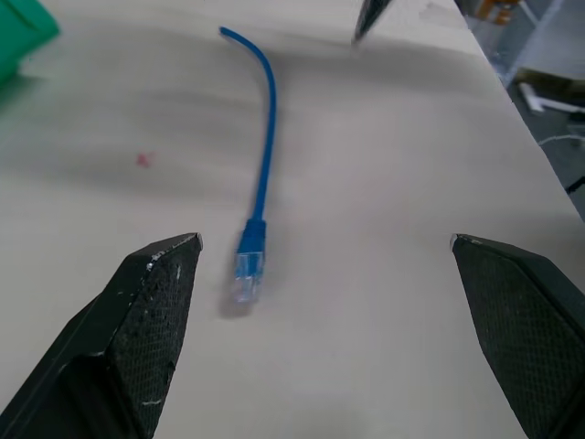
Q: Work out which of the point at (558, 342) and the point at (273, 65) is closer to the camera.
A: point at (558, 342)
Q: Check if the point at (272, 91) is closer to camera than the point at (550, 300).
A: Nope.
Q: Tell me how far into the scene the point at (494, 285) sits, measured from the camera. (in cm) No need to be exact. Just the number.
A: 8
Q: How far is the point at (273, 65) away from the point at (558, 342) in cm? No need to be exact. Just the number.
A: 25
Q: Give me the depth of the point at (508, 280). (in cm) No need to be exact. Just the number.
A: 8
